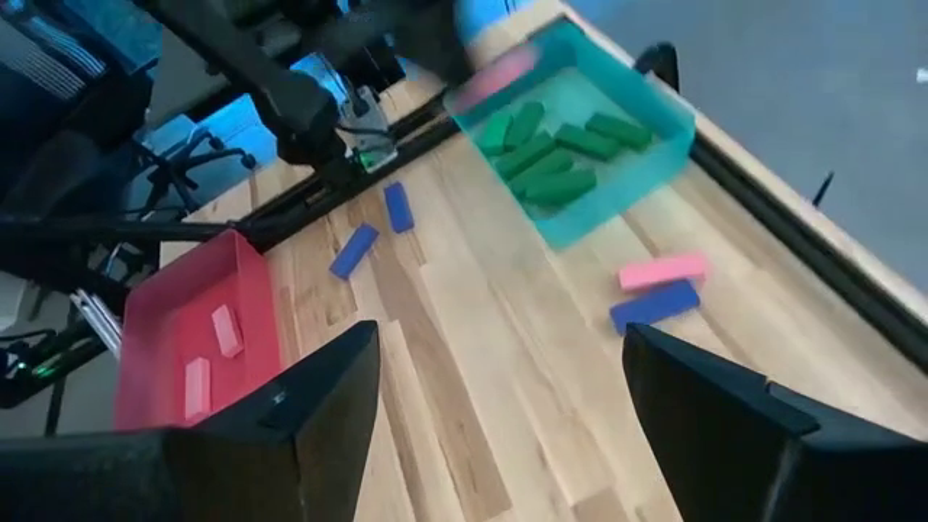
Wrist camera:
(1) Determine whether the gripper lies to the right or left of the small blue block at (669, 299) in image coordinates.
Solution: Left
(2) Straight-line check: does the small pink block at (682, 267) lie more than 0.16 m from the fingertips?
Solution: Yep
